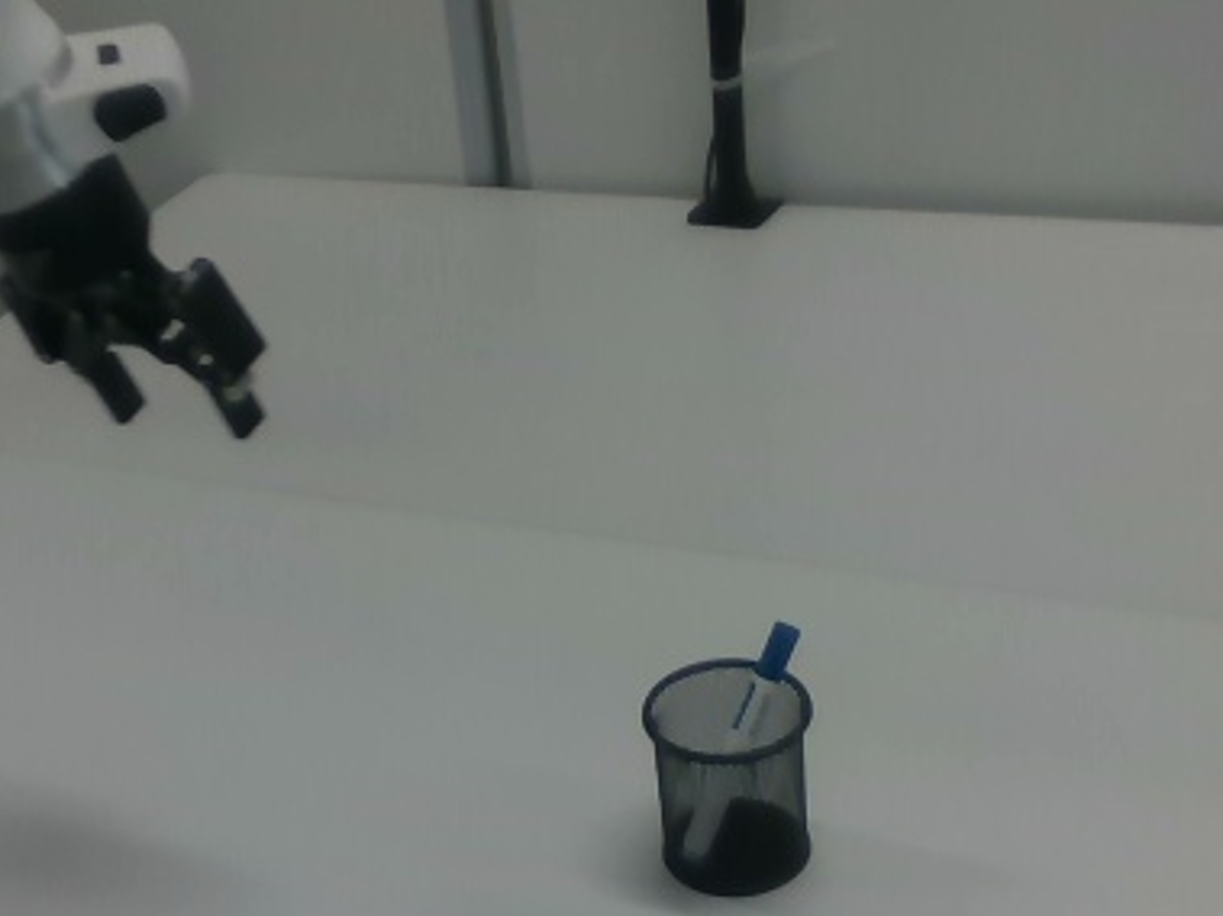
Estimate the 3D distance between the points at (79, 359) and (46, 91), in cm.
18.1
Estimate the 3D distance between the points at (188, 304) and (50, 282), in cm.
6.9
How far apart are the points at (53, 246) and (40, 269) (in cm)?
1.6
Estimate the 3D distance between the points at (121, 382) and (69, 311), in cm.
8.2
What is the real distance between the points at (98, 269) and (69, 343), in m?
0.085
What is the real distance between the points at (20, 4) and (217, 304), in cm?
16.6
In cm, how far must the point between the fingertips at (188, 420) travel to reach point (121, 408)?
4.4
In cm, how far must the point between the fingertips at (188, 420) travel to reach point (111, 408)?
4.6
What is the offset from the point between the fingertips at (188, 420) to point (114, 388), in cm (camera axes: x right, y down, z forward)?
-4.2, -1.9, 1.2
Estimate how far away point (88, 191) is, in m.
0.931
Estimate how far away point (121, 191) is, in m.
0.948
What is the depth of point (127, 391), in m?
1.076
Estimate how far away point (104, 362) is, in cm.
106.0
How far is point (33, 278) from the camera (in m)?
0.953
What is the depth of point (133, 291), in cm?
96.6
